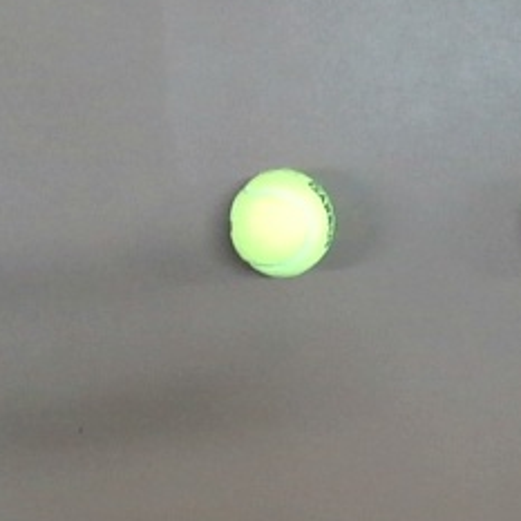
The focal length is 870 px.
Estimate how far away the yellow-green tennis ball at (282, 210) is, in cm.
53.9
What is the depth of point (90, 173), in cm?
58.3
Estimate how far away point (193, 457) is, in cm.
62.1
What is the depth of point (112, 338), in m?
0.605
